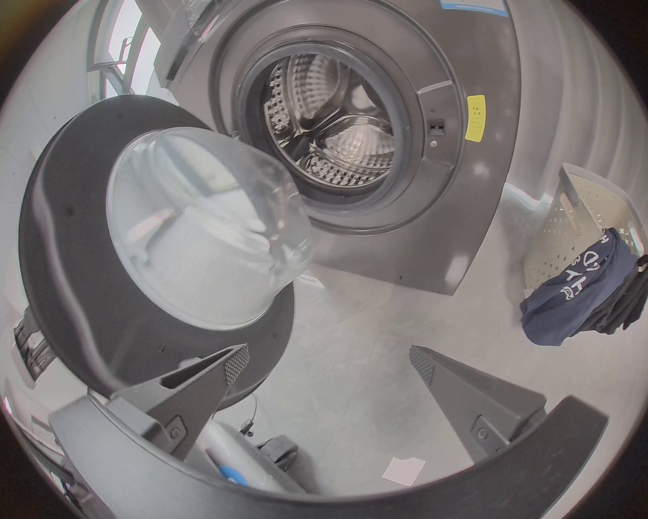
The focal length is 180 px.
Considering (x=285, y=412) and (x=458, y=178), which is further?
(x=285, y=412)

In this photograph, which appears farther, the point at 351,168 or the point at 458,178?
the point at 351,168

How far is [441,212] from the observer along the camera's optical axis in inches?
9.82

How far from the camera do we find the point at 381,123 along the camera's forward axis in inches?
16.19

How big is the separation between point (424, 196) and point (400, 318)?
37.5 cm

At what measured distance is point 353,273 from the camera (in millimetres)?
617

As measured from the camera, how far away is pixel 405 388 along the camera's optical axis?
37.7 cm

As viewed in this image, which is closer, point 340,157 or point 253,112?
point 253,112

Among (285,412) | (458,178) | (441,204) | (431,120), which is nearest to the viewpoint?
(431,120)

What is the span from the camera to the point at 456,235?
27.0cm

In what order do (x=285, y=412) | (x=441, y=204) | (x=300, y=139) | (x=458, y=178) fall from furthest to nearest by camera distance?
(x=300, y=139) > (x=285, y=412) > (x=441, y=204) > (x=458, y=178)

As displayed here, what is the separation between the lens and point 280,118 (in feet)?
1.57

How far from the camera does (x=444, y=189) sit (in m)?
0.22

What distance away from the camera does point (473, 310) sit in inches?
16.14

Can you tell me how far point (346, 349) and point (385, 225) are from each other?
1.246ft

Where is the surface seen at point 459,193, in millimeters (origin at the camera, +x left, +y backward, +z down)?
(-195, -207, -94)

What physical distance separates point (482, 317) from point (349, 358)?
414mm

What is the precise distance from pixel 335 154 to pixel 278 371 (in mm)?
771

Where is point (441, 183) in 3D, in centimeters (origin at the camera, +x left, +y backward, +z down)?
(-16.9, -21.4, -10.8)

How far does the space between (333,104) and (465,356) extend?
0.81m

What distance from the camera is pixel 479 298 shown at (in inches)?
16.45

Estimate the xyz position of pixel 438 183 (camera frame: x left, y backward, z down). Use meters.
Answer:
(-0.166, -0.216, -0.109)

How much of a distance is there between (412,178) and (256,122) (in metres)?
0.32
